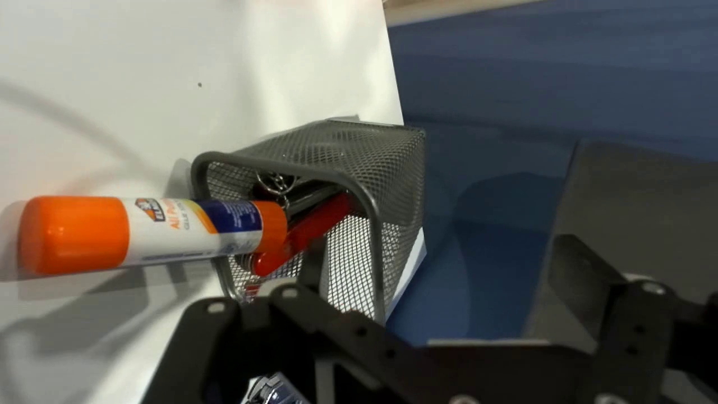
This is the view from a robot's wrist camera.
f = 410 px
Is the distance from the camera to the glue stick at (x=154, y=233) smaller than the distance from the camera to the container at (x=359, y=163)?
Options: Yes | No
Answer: Yes
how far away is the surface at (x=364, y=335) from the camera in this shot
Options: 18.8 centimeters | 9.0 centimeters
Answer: 9.0 centimeters
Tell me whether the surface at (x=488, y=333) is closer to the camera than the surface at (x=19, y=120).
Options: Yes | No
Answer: No
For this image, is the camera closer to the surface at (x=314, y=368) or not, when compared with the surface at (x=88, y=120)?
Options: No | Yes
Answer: Yes
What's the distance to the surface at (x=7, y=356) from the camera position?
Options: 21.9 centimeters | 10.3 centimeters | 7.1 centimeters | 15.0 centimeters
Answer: 15.0 centimeters
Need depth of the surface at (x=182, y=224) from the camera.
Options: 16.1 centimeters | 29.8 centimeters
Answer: 16.1 centimeters
